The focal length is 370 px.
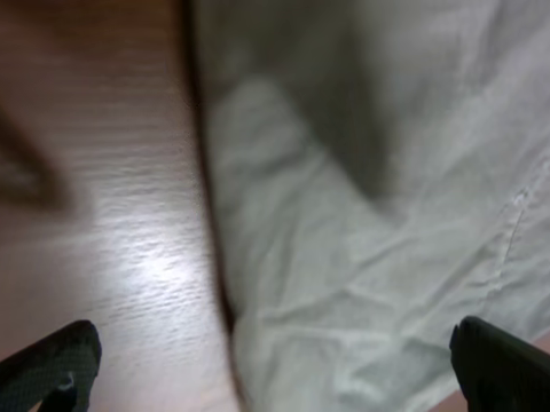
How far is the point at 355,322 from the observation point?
199 mm

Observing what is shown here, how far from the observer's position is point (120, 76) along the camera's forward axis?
0.10 meters

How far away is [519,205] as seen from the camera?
221 millimetres

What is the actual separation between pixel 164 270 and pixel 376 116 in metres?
0.10

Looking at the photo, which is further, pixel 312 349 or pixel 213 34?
pixel 312 349

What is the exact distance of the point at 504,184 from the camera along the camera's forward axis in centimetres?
20.5

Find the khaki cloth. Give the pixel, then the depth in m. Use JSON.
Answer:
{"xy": [399, 229], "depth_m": 0.183}

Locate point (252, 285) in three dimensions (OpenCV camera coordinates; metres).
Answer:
(-0.009, 0.033, 0.156)

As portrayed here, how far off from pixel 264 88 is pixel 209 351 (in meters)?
0.12

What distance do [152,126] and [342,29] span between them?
71mm

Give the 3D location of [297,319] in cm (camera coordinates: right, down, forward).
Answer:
(1.1, 5.4, 17.7)

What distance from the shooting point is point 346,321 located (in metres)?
0.20

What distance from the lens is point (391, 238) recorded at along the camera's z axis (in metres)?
0.18

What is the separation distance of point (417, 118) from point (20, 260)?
0.16 meters

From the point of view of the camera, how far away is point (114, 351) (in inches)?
5.68

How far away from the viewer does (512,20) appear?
0.16 m

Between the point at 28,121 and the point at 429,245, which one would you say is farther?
the point at 429,245

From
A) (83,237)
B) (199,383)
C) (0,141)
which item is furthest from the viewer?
(199,383)
